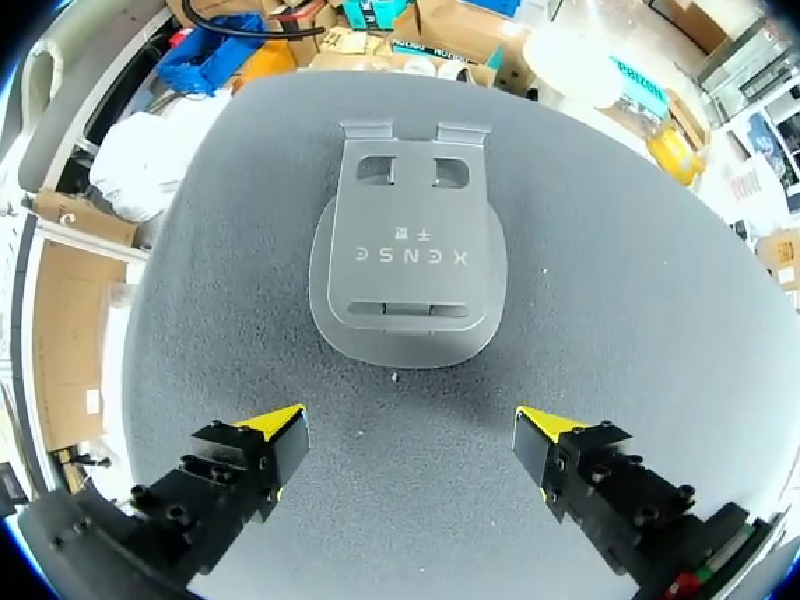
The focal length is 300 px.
### Let's figure out how wide the metal phone stand is. (Unit: centimetres) Leave out the unit.
8.4

### How far back from the lens is the metal phone stand? (Unit: centimetres) Leave out the unit.
10.4

